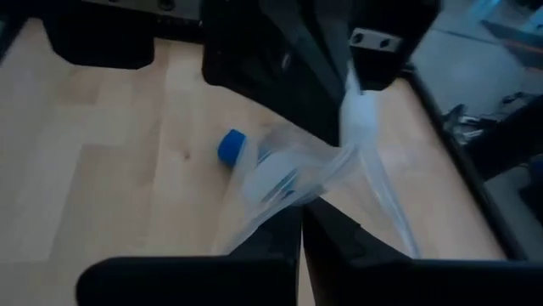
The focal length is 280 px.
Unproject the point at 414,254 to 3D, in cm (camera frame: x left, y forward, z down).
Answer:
(-19.4, 37.7, 13.9)

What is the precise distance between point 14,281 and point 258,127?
0.319 meters

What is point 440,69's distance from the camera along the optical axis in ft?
8.451

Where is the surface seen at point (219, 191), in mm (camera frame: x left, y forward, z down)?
(69, 350, 48)

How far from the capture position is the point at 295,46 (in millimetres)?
98

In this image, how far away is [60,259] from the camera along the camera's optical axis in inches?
10.38

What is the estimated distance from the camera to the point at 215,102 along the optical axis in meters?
0.431

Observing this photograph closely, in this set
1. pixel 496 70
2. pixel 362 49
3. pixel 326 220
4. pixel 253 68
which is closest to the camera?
pixel 326 220

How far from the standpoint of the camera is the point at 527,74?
309.1 cm

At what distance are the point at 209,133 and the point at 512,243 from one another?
0.501m

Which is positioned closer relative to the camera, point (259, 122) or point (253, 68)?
point (253, 68)

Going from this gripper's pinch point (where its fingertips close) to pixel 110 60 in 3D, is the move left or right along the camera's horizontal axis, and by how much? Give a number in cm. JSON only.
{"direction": "left", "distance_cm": 8.2}

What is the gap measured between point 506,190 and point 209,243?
222.5 cm

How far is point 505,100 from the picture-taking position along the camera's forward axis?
258.6 cm

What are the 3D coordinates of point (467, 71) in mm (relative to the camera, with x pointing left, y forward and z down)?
(-1913, 2695, -814)

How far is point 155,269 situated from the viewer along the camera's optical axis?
0.035 metres

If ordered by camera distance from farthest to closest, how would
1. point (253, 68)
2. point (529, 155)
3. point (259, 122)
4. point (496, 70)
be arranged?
point (496, 70)
point (529, 155)
point (259, 122)
point (253, 68)

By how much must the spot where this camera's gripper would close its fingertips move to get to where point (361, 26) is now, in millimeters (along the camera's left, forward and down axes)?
(-39, 45, -90)

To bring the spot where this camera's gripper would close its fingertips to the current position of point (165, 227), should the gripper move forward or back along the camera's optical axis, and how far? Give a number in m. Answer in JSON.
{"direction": "forward", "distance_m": 0.199}

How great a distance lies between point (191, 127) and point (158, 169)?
7.9 centimetres

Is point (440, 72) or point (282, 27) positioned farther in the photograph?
point (440, 72)

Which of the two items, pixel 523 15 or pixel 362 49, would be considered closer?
pixel 362 49

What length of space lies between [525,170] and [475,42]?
191.8cm

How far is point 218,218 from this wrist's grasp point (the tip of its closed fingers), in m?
0.241

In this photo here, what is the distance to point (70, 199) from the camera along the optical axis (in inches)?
11.65

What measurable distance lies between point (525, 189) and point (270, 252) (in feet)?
8.046

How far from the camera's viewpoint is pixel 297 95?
103 millimetres
